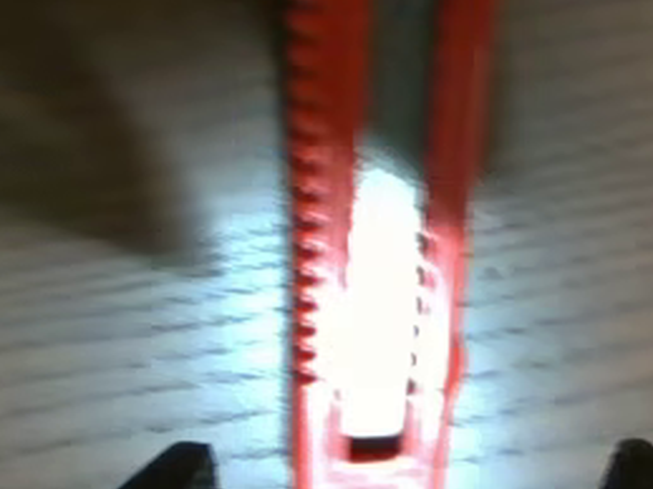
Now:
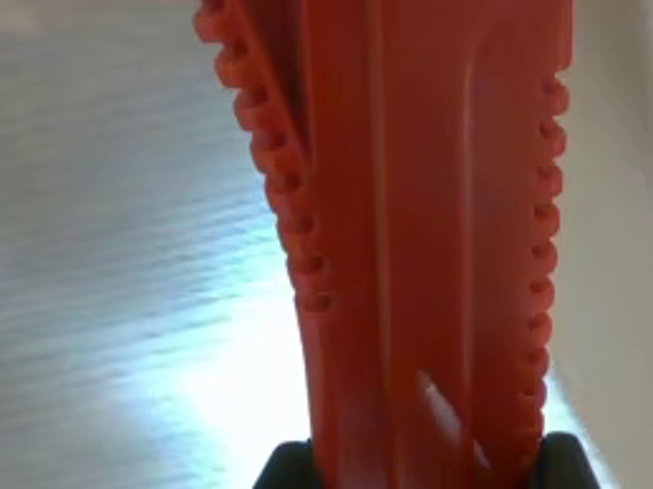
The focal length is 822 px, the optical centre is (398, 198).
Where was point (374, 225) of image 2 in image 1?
moved
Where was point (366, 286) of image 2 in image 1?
moved
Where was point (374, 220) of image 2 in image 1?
moved
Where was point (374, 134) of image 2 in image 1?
moved
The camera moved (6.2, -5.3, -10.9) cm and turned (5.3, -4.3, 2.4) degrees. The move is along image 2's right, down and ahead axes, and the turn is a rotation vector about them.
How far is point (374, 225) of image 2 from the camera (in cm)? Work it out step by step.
In image 1: it moved, so can't triangulate
Depth ≈ 7.9 cm
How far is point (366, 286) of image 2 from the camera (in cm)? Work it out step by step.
In image 1: it moved, so can't triangulate
Depth ≈ 8.0 cm
